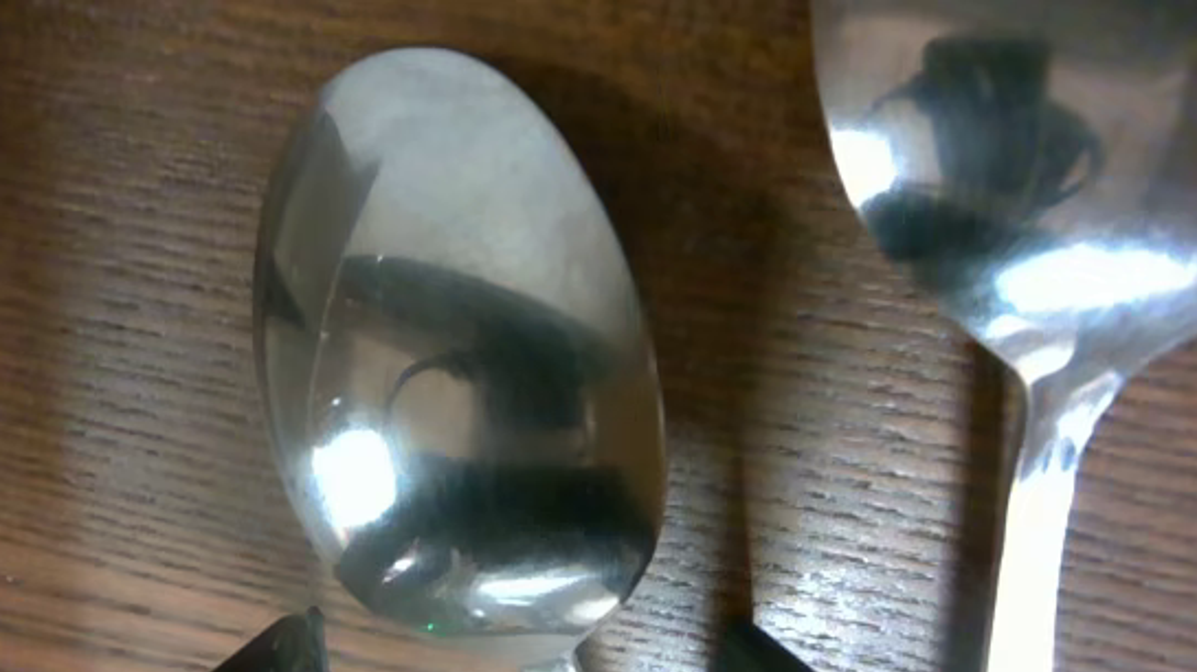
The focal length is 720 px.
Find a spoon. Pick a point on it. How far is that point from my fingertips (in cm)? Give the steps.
Where the fingertips would meet: pixel (508, 654), depth ≈ 9.5 cm
Spoon: pixel (455, 352), depth ≈ 7.3 cm
Forward = object depth − fingertip depth = 7.3 − 9.5 = -2.2 cm
Right of the fingertips ≈ -0.5 cm
Down from the fingertips ≈ -3.9 cm
Distance = √(forward² + right² + down²) = √((-2.2)² + (-0.5)² + (-3.9)²) = 4.5 cm
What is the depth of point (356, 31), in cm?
7.2
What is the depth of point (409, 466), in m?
0.076
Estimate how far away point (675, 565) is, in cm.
9.2
